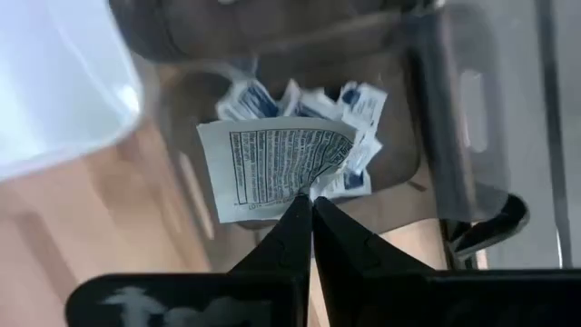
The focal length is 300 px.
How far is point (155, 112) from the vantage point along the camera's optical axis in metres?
0.22

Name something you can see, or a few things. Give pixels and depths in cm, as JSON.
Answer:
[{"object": "bin", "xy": [418, 154], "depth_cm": 26.4}, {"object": "white printed packet", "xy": [277, 163], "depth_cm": 11.9}]

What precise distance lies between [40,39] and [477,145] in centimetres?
31.0

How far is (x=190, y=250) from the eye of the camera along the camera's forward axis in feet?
0.81

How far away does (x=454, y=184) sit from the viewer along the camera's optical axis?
23.8 centimetres

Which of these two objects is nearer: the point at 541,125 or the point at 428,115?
the point at 428,115

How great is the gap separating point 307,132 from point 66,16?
19.9 centimetres

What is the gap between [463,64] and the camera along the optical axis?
0.19 m

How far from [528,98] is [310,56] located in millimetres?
1447

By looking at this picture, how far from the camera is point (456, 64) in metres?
0.19

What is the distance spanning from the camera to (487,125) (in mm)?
194

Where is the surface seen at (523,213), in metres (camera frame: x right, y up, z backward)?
(0.203, -0.046, -0.253)

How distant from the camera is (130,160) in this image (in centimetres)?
22.4

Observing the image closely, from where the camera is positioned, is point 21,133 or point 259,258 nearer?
point 259,258

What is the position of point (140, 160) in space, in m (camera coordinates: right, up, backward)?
(-0.114, 0.000, -0.226)

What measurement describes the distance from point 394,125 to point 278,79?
4.25 inches

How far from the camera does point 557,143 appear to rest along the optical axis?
1.32 m

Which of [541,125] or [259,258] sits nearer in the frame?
[259,258]
